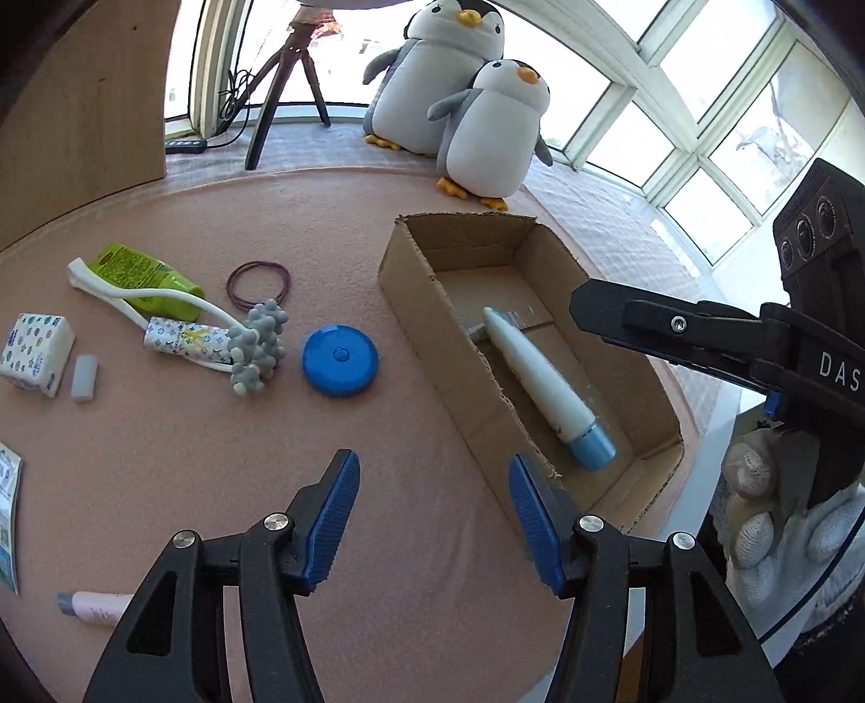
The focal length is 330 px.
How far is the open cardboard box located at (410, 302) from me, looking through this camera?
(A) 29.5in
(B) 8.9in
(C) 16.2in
(B) 8.9in
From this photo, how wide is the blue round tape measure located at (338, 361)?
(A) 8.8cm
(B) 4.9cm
(B) 4.9cm
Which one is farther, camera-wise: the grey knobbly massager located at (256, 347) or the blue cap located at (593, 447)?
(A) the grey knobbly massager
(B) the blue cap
(B) the blue cap
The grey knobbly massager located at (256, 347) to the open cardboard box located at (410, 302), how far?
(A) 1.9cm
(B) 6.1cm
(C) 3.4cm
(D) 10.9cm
(D) 10.9cm
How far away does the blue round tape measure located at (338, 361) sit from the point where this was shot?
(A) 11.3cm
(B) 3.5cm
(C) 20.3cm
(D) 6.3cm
(C) 20.3cm
